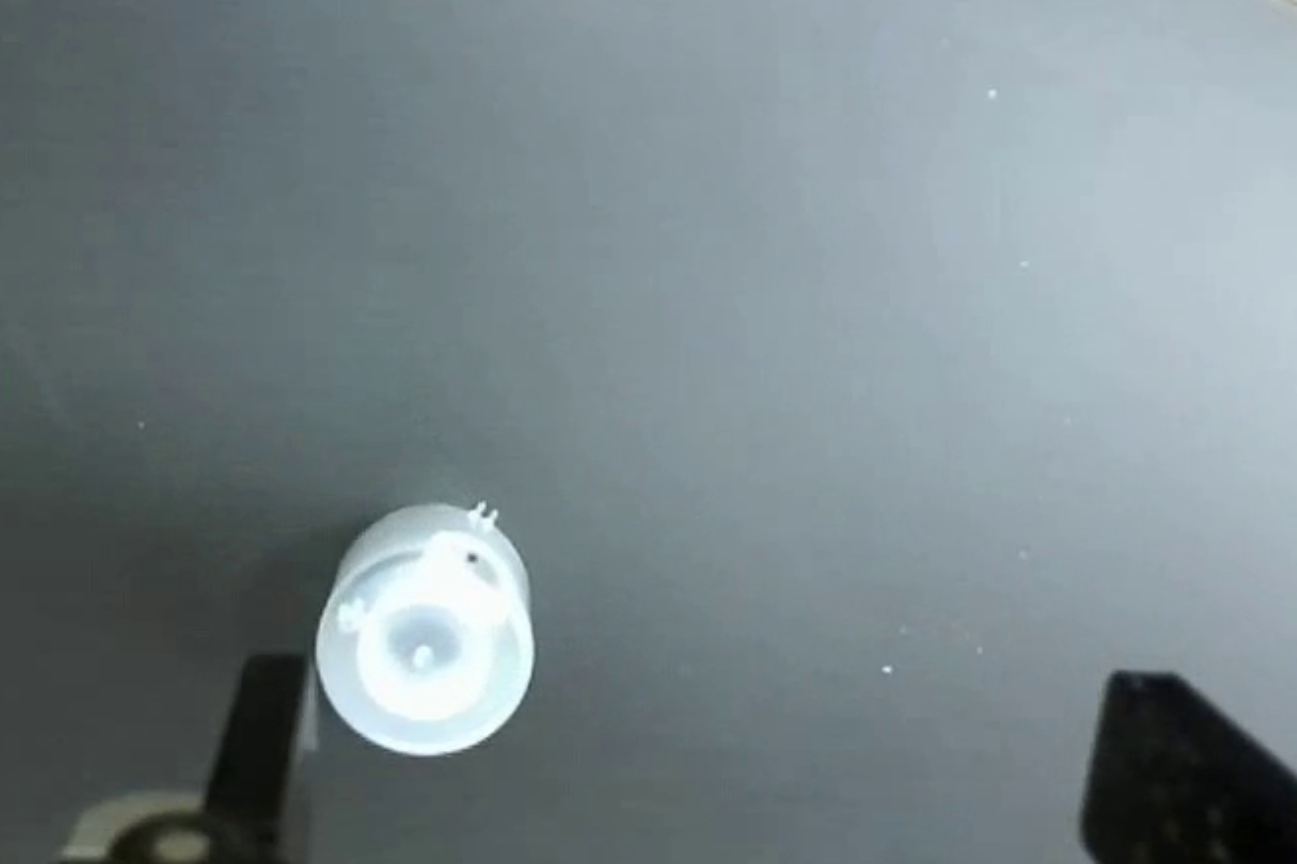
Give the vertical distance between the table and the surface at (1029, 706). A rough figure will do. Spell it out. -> Zero centimetres.
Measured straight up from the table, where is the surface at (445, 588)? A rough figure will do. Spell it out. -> Five centimetres.
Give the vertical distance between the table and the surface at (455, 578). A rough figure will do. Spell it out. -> Five centimetres.
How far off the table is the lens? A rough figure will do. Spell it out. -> Forty-three centimetres.
